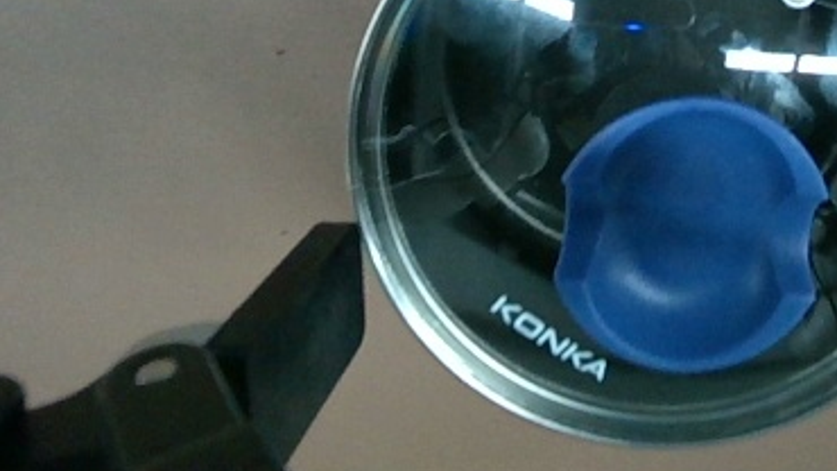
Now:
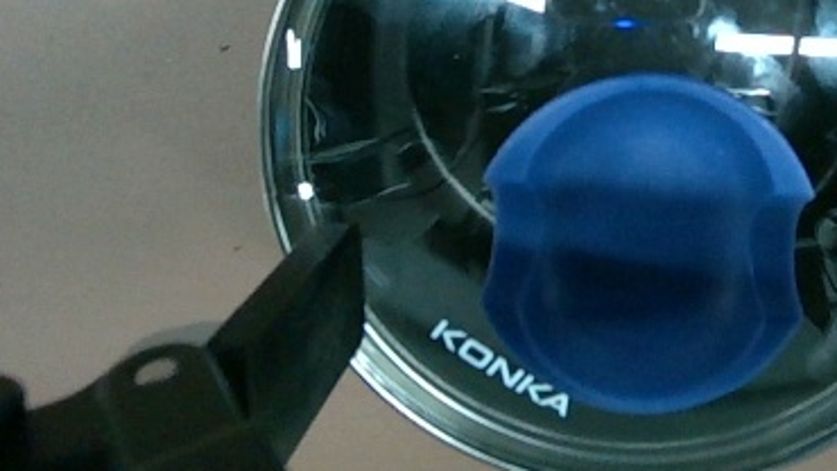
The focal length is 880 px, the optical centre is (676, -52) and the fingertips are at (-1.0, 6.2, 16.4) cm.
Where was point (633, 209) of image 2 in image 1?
[678, 209]
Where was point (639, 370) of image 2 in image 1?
[676, 341]
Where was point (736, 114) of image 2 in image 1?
[767, 130]
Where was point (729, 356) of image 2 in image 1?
[749, 331]
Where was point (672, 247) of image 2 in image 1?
[710, 240]
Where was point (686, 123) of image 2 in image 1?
[725, 137]
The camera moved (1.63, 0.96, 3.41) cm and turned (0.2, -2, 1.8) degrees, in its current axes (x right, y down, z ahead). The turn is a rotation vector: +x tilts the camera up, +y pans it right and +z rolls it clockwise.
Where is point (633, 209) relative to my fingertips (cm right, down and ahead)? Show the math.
Same point in image 1: (678, 209)
Lens distortion: small
With the camera's turn undone = (678, 209) rotated by (-0.2, 2, -1.8) degrees = (717, 212)
Shift in x = 717 - 633 = 84 px
Pixels from centre = 717 - 676 = 41 px
Depth = (focal length · move right - pixels from centre · move ahead) / shift = (880 · 1.63 - 41 · 3.41) / 84 = (1434.4 - 139.81) / 84 = 1294.59 / 84 = 15.4 cm
Right of the camera = (x - centre x) · depth / focal length = (633 - 676) · 15.4 / 880 = -0.8 cm
Down from the camera = (y - centre y) · depth / focal length = (209 - (-52)) · 15.4 / 880 = 4.6 cm
From the fingertips = (right, down, depth) - fingertips = (-0.8, 4.6, 15.4) - (-1.0, 6.2, 16.4) = (0.2, -1.6, -1.0) cm
Would the fingertips close on that exact spot? maybe
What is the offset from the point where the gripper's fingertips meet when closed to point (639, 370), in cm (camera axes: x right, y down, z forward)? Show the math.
Same point in image 1: (676, 341)
Lens distortion: small
With the camera's turn undone = (676, 341) rotated by (-0.2, 2, -1.8) degrees = (719, 344)
Shift in x = 719 - 639 = 80 px
Pixels from centre = 719 - 676 = 43 px
Depth = (focal length · move right - pixels from centre · move ahead) / shift = (880 · 1.63 - 43 · 3.41) / 80 = (1434.4 - 146.63) / 80 = 1287.77 / 80 = 16.1 cm
Right of the camera = (x - centre x) · depth / focal length = (639 - 676) · 16.1 / 880 = -0.7 cm
Down from the camera = (y - centre y) · depth / focal length = (370 - (-52)) · 16.1 / 880 = 7.7 cm
From the fingertips = (right, down, depth) - fingertips = (-0.7, 7.7, 16.1) - (-1.0, 6.2, 16.4) = (0.3, 1.5, -0.3) cm
Would the fingertips close on that exact spot? maybe
